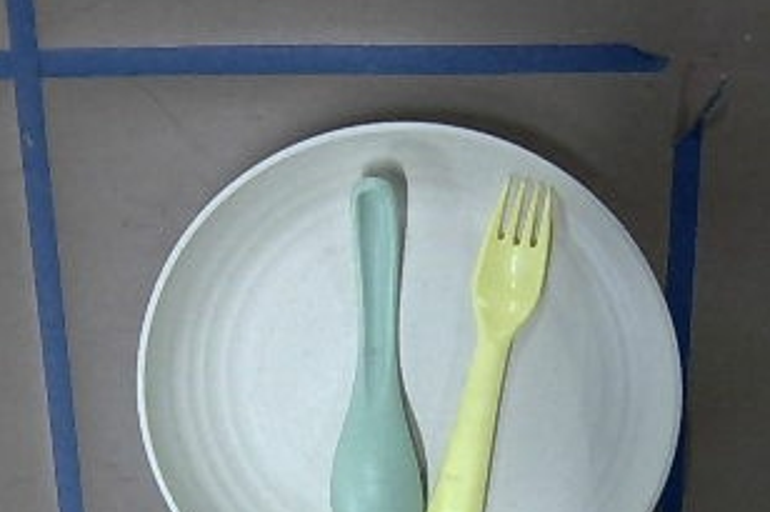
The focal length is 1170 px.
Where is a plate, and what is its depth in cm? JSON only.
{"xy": [248, 333], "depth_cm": 44.7}
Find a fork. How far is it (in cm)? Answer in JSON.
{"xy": [511, 270], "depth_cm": 42.5}
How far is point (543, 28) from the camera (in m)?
0.411
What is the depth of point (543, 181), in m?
0.417
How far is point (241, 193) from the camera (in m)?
0.416
